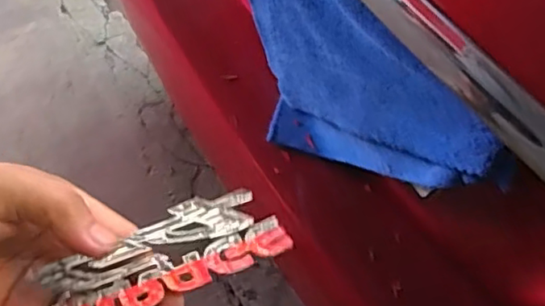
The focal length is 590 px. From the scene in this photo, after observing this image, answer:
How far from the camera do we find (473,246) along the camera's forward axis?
2.430ft

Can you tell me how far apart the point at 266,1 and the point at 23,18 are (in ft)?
3.685

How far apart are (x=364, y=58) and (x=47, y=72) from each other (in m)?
1.044

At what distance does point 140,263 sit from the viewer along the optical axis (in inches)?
11.79

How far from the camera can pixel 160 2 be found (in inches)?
43.33

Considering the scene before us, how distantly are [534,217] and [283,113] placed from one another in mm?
320

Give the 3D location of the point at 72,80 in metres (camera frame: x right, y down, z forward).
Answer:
(-0.532, -0.191, 1.496)

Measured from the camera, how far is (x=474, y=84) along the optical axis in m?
0.619

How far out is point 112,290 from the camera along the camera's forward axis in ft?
0.945

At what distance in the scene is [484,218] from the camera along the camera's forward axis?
0.732m

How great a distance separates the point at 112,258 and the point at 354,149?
522 mm

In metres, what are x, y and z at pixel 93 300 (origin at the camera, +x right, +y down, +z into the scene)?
(-0.086, 0.069, 0.281)

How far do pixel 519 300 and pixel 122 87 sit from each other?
3.761ft

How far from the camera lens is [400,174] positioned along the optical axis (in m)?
0.723

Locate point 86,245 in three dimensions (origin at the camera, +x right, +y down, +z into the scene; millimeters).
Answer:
(-85, 41, 264)

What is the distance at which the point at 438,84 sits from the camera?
0.641 m

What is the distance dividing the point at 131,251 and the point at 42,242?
0.050 meters

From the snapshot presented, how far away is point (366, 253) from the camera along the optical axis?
2.682 ft
